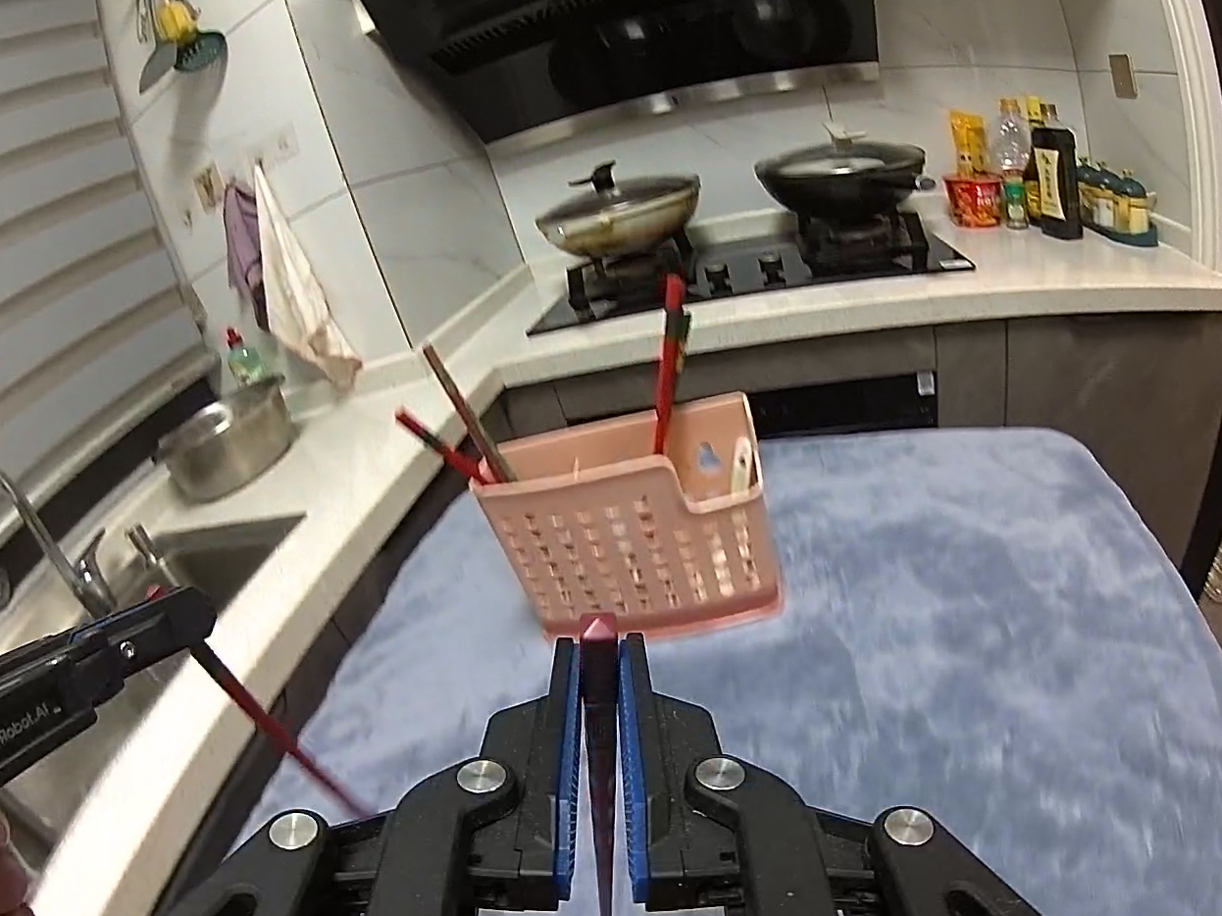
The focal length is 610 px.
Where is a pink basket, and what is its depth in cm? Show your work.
Pixel: (628, 532)
Edges: (507, 555), (764, 501)
Span in the image = √((764 − 507)² + (555 − 501)²) = 263 px
Actual span ≈ 17.9 cm
Distance = focal length × actual span ÷ span in the image = 610 × 17.9 ÷ 263 = 41.5 cm
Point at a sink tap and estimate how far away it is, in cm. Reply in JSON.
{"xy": [83, 576], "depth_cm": 65.4}
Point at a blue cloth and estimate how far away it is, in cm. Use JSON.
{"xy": [988, 646], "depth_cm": 32.1}
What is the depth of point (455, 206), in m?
1.13
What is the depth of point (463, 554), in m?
0.61
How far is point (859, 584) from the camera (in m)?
0.41
